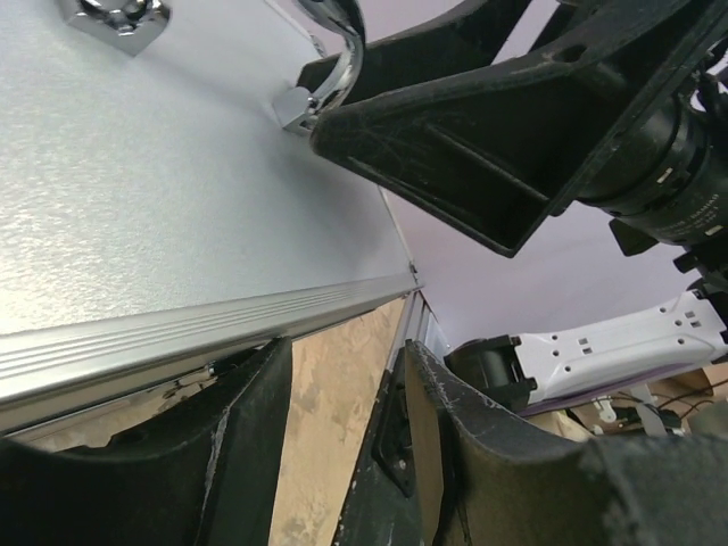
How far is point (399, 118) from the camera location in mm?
135

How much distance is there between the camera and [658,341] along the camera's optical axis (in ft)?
1.408

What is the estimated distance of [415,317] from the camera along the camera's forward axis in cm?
72.4

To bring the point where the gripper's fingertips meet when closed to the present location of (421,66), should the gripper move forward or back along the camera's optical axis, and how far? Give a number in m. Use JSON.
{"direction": "forward", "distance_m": 0.044}

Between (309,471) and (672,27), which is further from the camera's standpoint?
(309,471)

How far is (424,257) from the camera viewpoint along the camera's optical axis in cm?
76.8

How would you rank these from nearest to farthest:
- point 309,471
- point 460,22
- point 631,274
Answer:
point 460,22
point 309,471
point 631,274

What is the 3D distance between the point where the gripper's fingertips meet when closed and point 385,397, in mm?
375

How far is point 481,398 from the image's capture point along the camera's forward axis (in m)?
0.095

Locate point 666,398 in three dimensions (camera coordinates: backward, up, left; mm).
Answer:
(-785, -218, -527)

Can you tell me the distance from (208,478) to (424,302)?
2.425 ft

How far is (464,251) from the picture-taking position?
749 mm

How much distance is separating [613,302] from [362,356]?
470 millimetres

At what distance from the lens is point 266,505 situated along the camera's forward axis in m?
0.110

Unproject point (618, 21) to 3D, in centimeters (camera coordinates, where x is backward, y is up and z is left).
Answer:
(-12.3, 7.2, -7.0)

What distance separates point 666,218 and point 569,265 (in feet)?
1.800

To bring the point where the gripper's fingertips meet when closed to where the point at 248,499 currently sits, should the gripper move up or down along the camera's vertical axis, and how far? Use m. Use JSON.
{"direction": "down", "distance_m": 0.022}

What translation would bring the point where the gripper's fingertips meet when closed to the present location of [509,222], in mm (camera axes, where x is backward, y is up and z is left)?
(-9, 44, -57)

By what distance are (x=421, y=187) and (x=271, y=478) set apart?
0.325 ft

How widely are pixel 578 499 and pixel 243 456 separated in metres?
0.069

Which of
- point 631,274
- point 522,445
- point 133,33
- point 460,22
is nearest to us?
point 522,445

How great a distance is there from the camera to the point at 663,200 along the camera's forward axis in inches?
7.75

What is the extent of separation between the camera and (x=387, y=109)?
13.3cm

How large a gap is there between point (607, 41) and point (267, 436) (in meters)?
0.139

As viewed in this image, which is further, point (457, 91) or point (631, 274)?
point (631, 274)

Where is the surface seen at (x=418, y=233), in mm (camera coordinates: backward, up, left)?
(-753, 73, -79)
